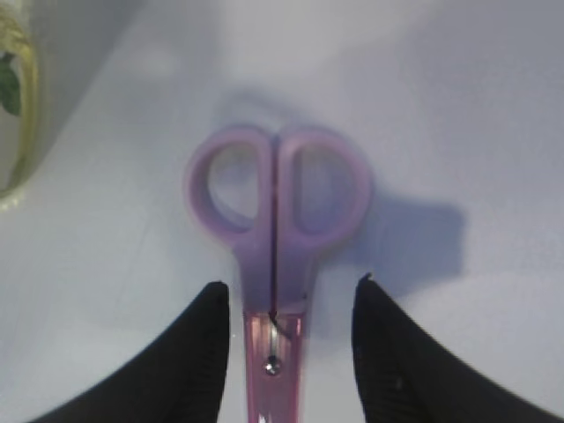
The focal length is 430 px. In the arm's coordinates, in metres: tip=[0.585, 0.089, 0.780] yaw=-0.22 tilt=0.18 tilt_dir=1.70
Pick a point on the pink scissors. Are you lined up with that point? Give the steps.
Pink scissors: at (276, 225)
Where the gripper would land: (292, 294)
Offset right in the image ≈ -0.005 m
Offset up in the image ≈ 0.021 m
Image right, in the arm's axes = (cos(yaw), sin(yaw)) = (cos(-0.22), sin(-0.22)) = (0.976, -0.218)
Image up, in the arm's axes = (-sin(yaw), cos(yaw)) = (0.218, 0.976)
Move = offset right · image right + offset up · image up = -0.005 · (0.976, -0.218) + 0.021 · (0.218, 0.976) = (0.000, 0.022) m
Target = tip + move = (0.585, 0.089) + (0.000, 0.022) = (0.585, 0.111) m
Distance to move = √(0.000² + 0.022²) = 0.022 m
Lined up (within 0.02 m)? 0.022 ≥ 0.02, so no
